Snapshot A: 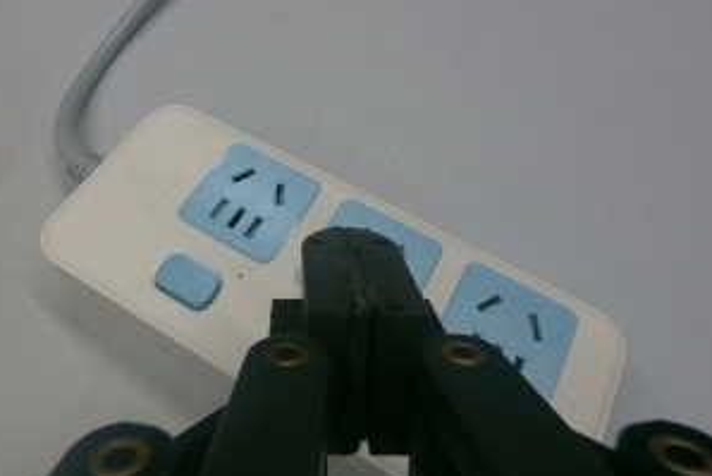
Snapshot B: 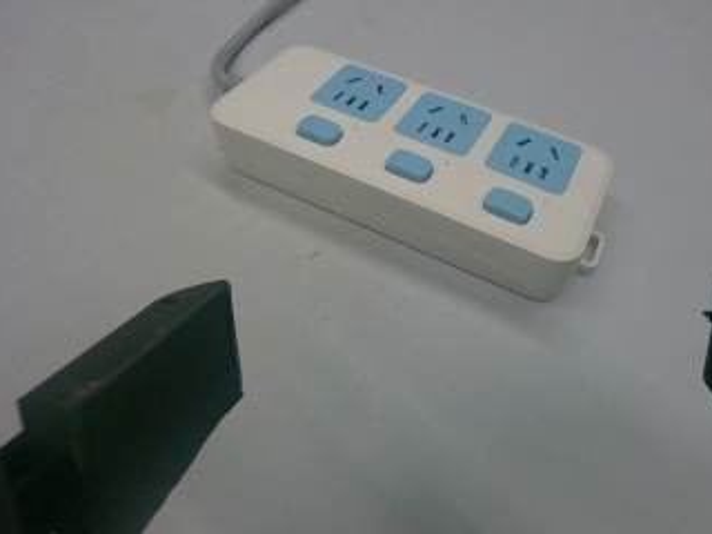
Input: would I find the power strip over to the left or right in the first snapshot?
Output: left
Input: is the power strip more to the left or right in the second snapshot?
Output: right
